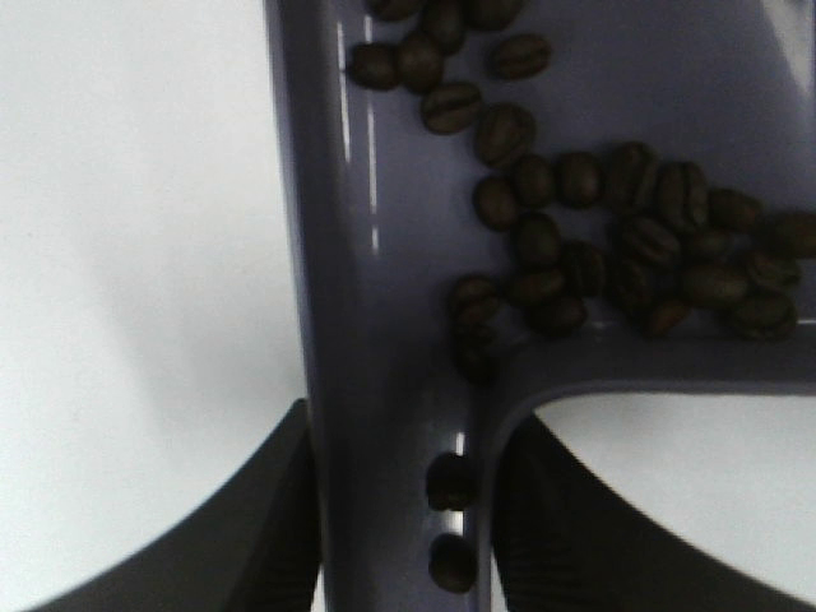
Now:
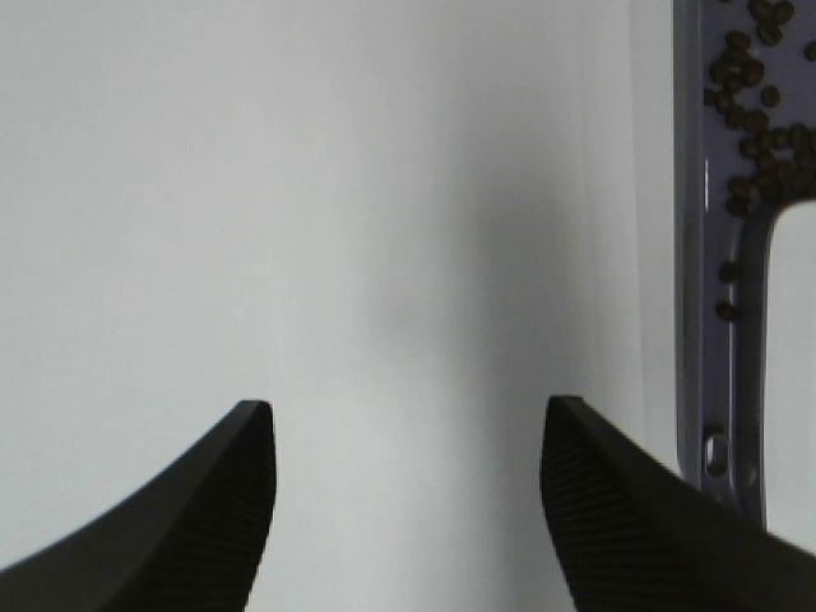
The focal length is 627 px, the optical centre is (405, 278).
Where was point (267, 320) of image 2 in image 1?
out of view
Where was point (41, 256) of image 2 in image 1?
out of view
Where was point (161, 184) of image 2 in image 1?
out of view
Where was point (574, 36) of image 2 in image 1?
out of view
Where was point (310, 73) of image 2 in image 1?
out of view
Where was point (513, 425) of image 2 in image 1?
out of view
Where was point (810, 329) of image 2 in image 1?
[678, 431]
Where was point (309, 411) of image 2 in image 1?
out of view
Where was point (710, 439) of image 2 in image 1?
out of view
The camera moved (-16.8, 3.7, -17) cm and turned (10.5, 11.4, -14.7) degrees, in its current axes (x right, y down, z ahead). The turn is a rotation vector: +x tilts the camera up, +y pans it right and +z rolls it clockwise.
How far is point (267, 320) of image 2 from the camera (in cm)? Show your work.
Match in image 1: out of view, so can't triangulate
Estimated depth ≈ 30.6 cm
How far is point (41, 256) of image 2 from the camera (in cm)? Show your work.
Match in image 1: out of view, so can't triangulate
Estimated depth ≈ 31.1 cm
